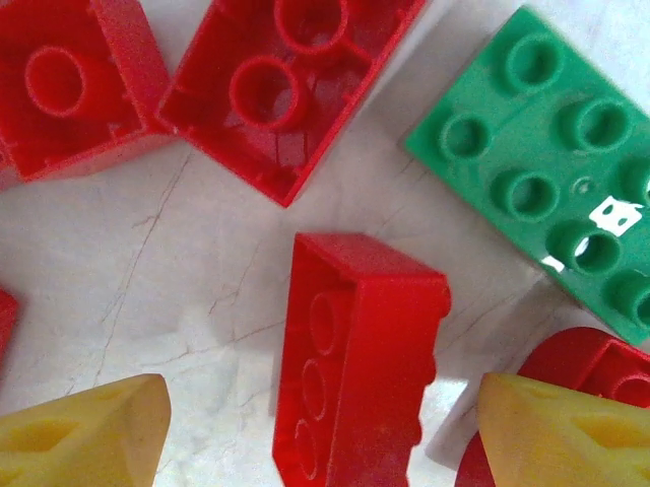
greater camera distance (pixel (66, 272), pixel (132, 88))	pixel (66, 272)
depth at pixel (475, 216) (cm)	9.6
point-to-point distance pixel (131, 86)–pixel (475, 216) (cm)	8.0
